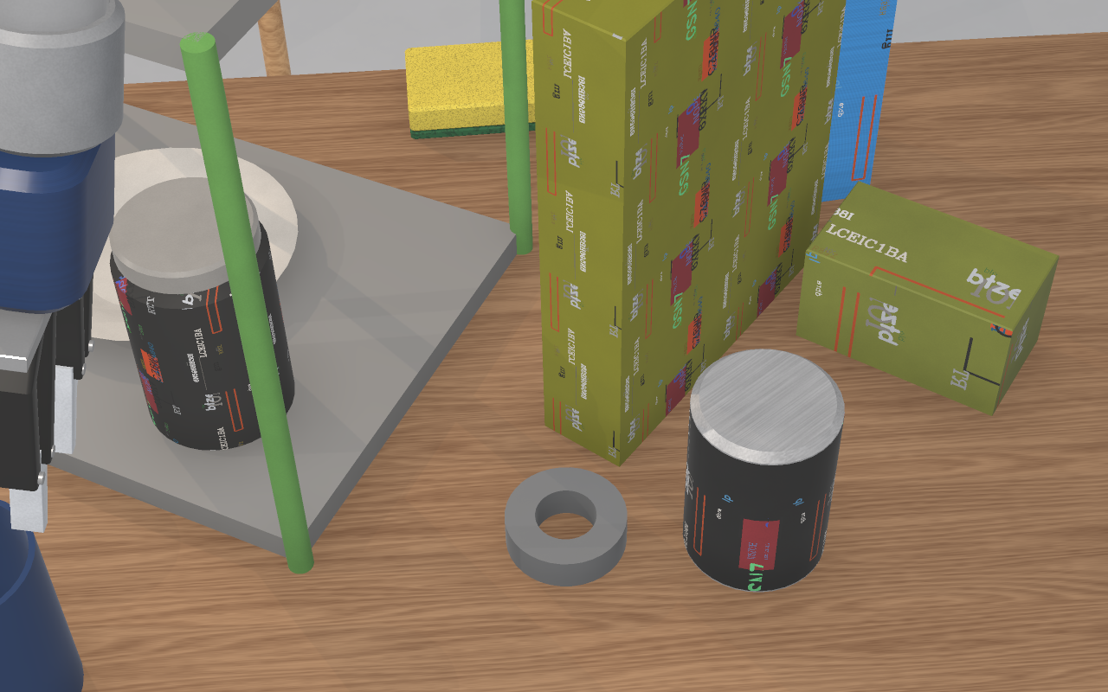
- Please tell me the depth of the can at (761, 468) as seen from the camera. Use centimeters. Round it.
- 84 centimetres
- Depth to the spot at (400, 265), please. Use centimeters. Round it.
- 106 centimetres
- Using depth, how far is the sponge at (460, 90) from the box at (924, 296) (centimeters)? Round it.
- 35 centimetres
